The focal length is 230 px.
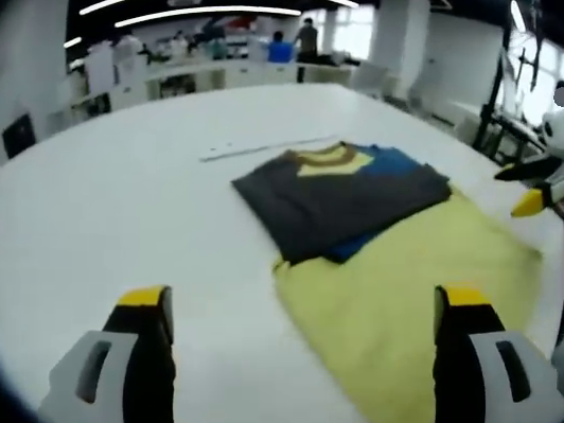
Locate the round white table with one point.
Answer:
(91, 199)

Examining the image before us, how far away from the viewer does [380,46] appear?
3.320 metres

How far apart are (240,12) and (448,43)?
5065 mm

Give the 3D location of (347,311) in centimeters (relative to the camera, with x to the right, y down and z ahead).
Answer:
(5.4, 8.6, 17.4)

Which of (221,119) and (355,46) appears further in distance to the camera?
(355,46)

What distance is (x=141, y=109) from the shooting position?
0.648 meters

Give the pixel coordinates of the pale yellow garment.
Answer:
(409, 284)

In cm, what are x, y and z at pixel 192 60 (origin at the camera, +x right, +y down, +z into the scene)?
(-220.6, -345.5, 414.0)

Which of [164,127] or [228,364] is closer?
[228,364]

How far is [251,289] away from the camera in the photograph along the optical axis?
0.191 metres

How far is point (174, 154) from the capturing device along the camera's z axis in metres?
0.378

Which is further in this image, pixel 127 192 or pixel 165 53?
pixel 165 53

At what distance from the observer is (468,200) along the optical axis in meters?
0.293

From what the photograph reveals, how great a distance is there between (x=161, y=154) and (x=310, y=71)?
3.416 meters

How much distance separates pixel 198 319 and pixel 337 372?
11.7 cm

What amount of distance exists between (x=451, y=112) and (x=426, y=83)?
800mm

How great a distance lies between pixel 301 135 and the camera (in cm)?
44.9

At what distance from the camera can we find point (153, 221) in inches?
9.78

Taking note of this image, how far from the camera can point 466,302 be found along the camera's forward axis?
0.223 ft
